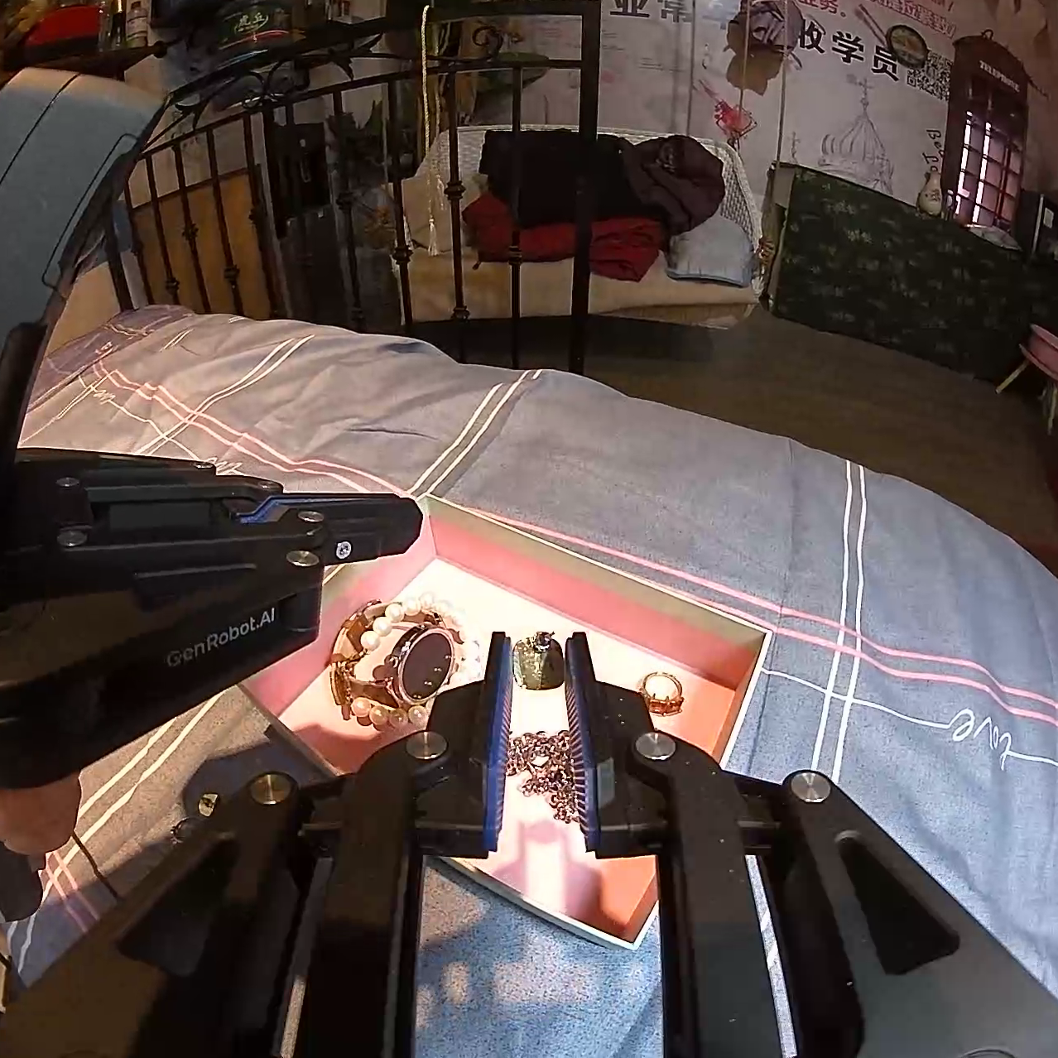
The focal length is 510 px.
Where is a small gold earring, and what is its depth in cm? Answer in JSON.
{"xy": [538, 666], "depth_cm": 12.7}
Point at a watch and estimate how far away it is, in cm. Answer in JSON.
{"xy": [425, 666], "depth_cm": 23.1}
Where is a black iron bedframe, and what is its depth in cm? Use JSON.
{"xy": [578, 231], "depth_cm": 79.3}
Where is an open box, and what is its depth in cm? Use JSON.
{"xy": [578, 579], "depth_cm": 25.8}
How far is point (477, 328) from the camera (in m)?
1.43
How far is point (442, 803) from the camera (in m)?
0.07
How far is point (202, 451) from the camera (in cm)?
41.6
